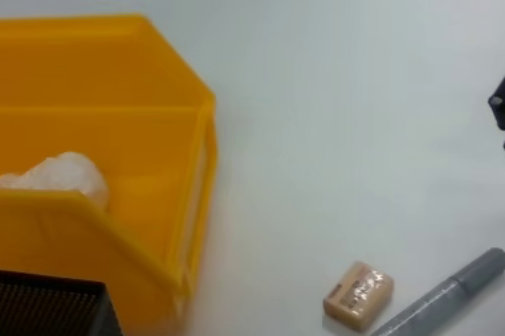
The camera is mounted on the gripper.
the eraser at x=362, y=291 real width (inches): 1.3
